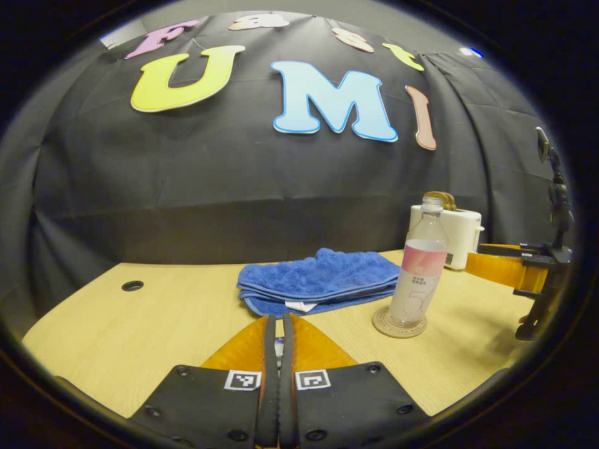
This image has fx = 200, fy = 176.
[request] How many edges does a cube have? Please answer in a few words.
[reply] Twelve edges.
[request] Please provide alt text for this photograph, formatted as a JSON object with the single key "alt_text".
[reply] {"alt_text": "Fisheye view from above a gripper facing a light wooden table with a folded blue towel, a bottle on a round coaster and a white appliance, in front of a black curtain with colourful letters."}
[request] Say which is more distant from the camera: the spot at pixel (370,278) or the bottle at pixel (419,274).
[reply] spot at pixel (370,278)
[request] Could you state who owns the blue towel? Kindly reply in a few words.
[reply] The photo cannot show its owner.
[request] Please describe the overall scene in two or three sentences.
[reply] A wide-angle camera looks past a dark gripper with orange fingertips towards a light wooden tabletop. A folded blue cloth, a clear bottle on a round mat and a white object rest on the table, while part of another device is visible at the right. Behind the table hangs a black curtain decorated with large, colourful letters.
